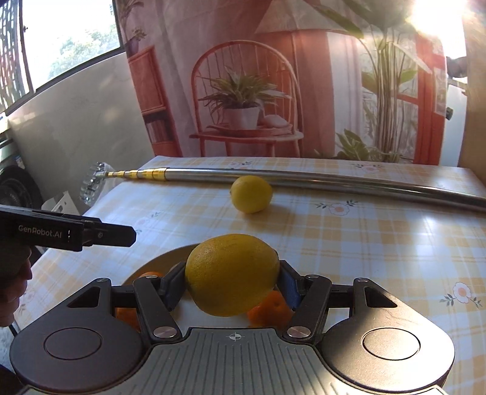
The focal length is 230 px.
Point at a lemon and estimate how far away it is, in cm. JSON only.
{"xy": [231, 272], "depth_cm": 10.8}
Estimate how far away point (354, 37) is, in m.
0.434
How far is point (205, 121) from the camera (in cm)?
85.5
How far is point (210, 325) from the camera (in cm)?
19.9
